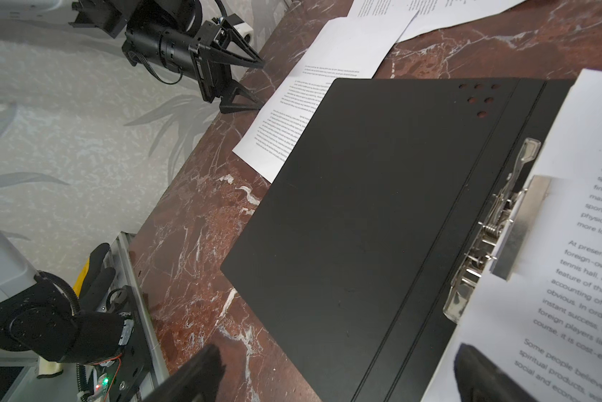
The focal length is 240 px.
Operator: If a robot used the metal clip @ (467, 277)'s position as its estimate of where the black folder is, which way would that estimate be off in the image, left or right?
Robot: Right
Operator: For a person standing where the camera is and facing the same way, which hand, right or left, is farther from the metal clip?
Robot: Left
